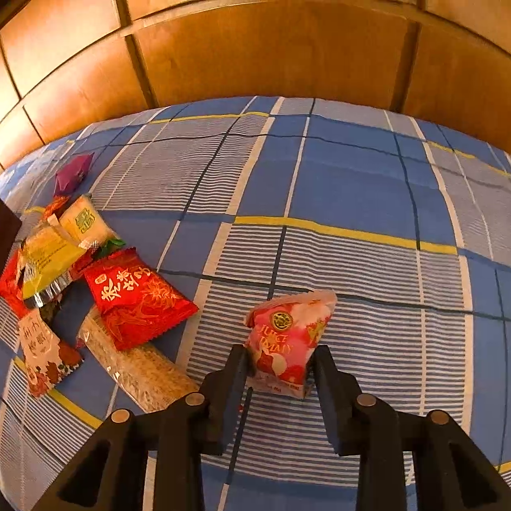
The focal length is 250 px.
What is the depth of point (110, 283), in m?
0.121
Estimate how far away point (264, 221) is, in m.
0.166
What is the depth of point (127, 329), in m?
0.112
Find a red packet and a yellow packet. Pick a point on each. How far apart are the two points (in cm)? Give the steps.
Red packet: pixel (288, 327), depth ~ 10.7 cm
Yellow packet: pixel (82, 221), depth ~ 15.6 cm
Difference across the image ~ 18.2 cm
Depth difference = 15.6 - 10.7 = 4.9 cm
Distance = sqrt(difference across the image**2 + depth difference**2) = sqrt(18.2**2 + 4.9**2) = 18.8 cm
